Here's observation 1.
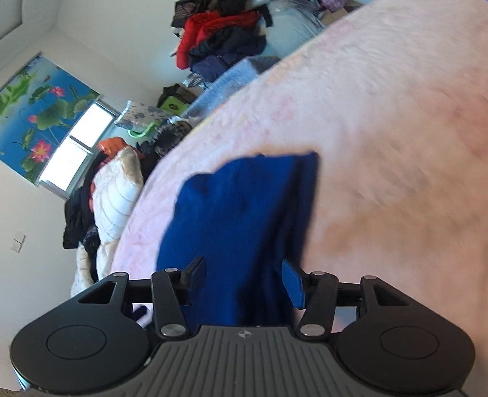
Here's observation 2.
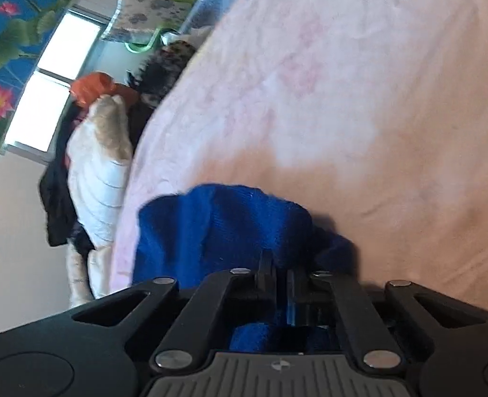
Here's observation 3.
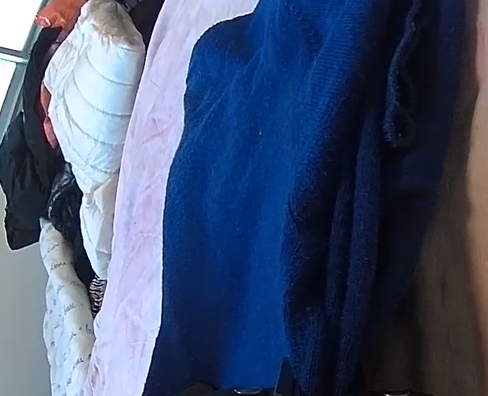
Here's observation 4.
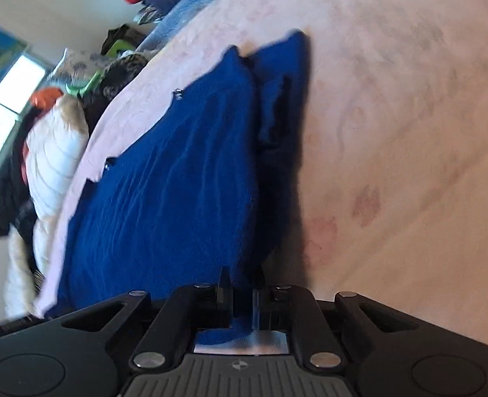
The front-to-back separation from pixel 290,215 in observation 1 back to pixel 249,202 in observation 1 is 1.3 inches.
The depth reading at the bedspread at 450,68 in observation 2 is 3.9 inches.
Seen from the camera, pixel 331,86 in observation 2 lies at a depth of 6.4 inches.
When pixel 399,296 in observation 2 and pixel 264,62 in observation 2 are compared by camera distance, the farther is pixel 264,62 in observation 2.
